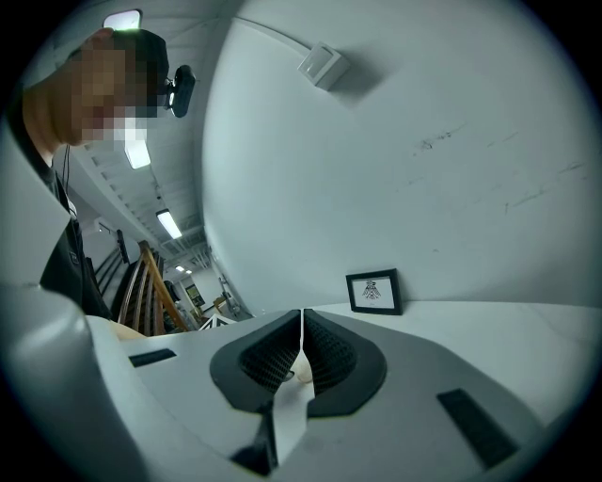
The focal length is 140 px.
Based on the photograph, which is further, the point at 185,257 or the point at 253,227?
the point at 185,257

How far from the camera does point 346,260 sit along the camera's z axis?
407mm

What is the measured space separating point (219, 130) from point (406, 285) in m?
1.125

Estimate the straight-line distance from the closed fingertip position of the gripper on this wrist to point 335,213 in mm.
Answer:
312

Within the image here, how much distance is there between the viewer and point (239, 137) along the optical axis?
0.544m

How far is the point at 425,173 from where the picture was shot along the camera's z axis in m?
0.191

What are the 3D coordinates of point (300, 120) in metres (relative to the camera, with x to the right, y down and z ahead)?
(-0.001, -0.324, 0.317)

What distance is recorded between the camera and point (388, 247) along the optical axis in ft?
0.981

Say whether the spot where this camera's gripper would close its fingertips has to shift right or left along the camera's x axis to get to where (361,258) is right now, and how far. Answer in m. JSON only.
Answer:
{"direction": "right", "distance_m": 0.171}

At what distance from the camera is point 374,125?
214mm

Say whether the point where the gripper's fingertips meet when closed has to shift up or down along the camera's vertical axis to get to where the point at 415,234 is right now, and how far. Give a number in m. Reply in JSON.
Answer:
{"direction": "up", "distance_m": 0.066}

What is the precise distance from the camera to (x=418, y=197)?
21.7cm

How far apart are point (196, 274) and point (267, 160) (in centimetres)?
529.5

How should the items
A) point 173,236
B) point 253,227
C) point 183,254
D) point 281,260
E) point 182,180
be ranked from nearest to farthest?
point 281,260 → point 253,227 → point 182,180 → point 173,236 → point 183,254

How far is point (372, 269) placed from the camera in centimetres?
35.5

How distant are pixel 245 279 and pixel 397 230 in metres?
1.568

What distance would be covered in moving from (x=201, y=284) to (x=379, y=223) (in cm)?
560.1

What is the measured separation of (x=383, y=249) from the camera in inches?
12.24

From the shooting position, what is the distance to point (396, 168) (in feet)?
0.740

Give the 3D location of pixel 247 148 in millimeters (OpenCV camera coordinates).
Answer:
(-229, -400, 530)

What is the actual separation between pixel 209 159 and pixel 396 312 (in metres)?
1.462

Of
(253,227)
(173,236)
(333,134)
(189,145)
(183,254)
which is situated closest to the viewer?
(333,134)

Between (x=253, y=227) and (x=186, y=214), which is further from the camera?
(x=186, y=214)

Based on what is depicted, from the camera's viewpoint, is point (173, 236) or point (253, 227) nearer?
point (253, 227)

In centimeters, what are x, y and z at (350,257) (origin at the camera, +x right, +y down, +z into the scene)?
(14.0, 4.6, 39.3)

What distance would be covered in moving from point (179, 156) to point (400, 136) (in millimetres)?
2167

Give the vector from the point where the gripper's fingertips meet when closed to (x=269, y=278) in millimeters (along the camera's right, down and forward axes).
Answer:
(-209, 200, 839)
